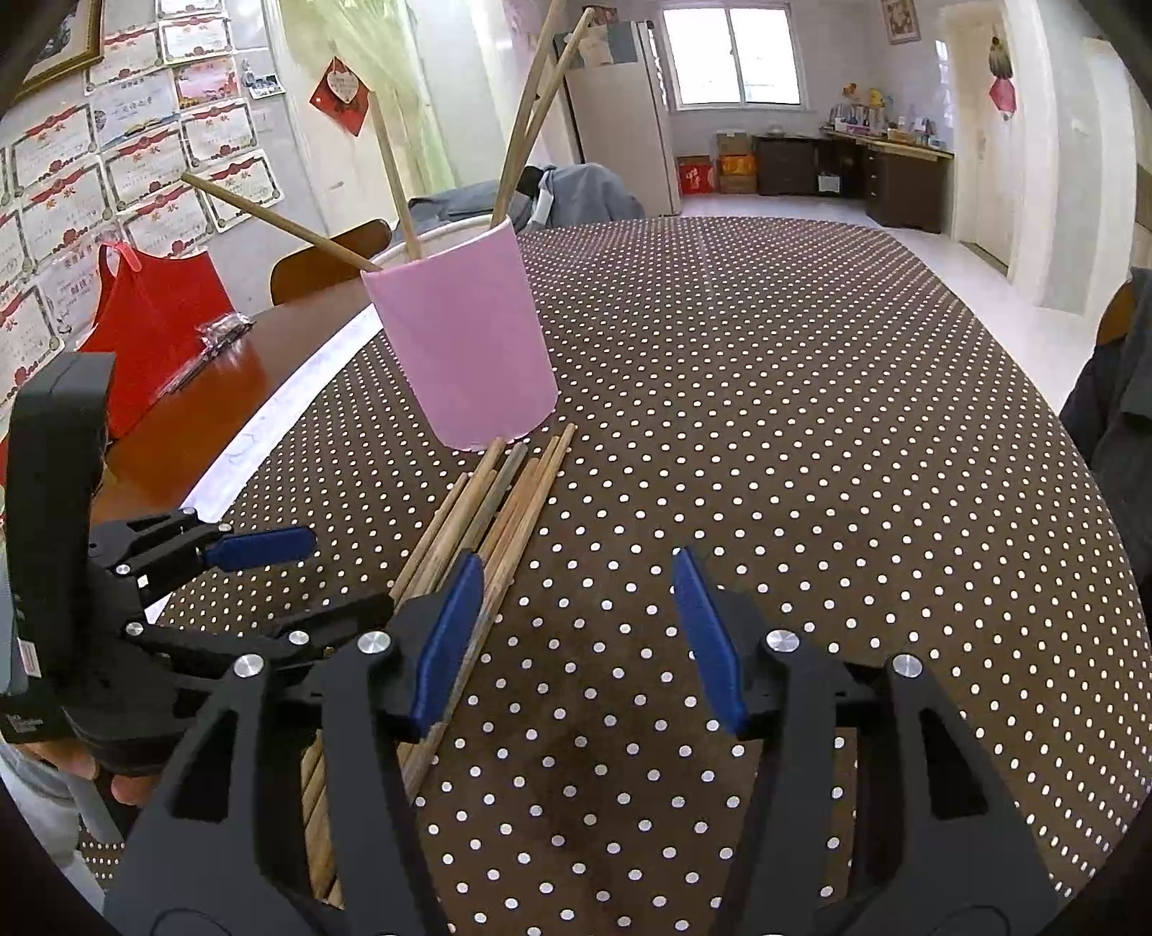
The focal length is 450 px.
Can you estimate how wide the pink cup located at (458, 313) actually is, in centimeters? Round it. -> roughly 7 centimeters
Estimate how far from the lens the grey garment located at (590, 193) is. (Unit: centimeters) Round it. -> roughly 62 centimeters
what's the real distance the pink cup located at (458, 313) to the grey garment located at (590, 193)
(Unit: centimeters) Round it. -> roughly 55 centimeters
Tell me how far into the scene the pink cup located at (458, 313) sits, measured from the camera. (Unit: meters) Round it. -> roughly 0.19 meters
